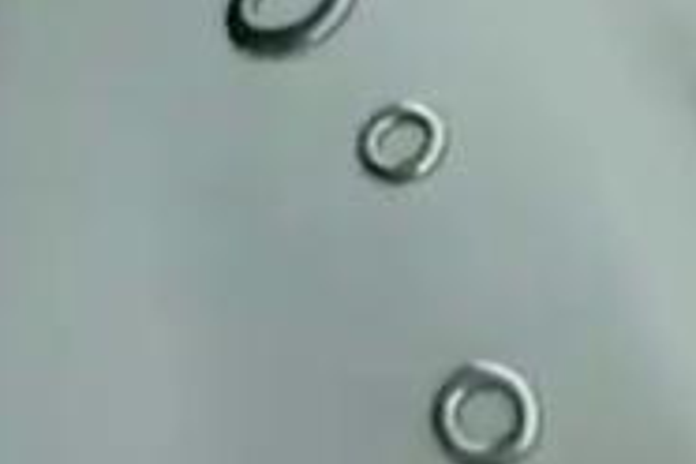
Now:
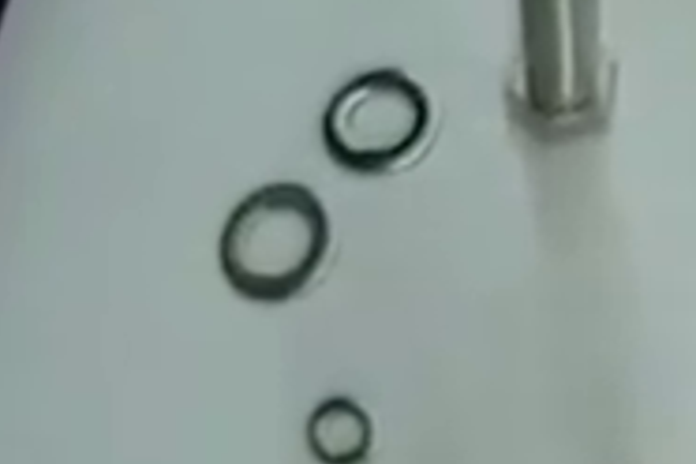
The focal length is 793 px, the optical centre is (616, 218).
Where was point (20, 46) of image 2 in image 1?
out of view
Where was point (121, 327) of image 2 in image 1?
[111, 148]
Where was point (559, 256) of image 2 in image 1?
out of view
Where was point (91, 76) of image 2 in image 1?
out of view
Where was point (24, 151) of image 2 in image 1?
out of view
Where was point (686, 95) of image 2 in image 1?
out of view
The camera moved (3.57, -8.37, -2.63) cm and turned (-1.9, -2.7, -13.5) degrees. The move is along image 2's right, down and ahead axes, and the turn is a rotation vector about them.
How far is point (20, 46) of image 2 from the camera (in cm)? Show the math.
Same point in image 1: out of view, so can't triangulate
Depth by eye: about 24.4 cm
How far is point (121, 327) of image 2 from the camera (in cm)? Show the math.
Same point in image 1: (111, 148)
Lens distortion: too large to triangulate
Depth by eye: about 20.0 cm
